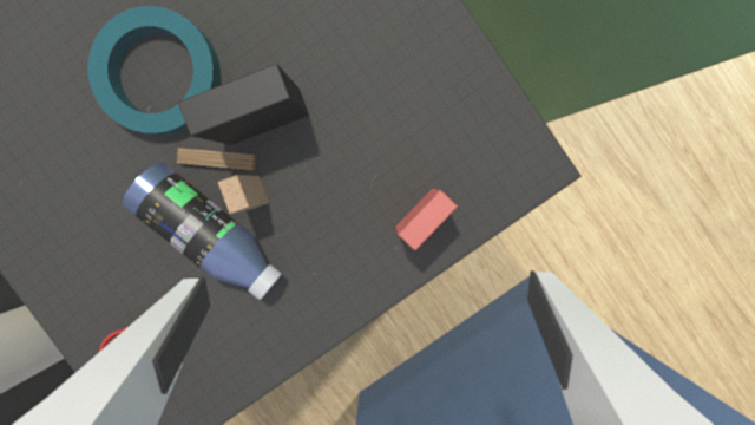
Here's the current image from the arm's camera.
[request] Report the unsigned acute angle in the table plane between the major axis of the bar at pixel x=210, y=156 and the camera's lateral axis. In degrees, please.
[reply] 5°
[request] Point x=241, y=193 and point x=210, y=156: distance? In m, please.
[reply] 0.09 meters
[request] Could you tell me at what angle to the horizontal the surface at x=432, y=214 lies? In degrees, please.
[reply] 0°
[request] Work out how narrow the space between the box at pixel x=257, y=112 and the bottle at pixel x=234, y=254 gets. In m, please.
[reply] 0.05 meters
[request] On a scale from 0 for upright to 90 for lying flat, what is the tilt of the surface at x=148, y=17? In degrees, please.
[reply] 90°
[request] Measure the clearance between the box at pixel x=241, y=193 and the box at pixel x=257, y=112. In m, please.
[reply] 0.04 meters
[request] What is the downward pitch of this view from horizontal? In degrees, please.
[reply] 86°
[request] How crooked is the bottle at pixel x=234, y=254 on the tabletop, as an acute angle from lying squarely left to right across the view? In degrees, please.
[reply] 39°
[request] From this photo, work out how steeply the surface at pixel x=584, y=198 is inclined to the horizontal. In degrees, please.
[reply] 0°
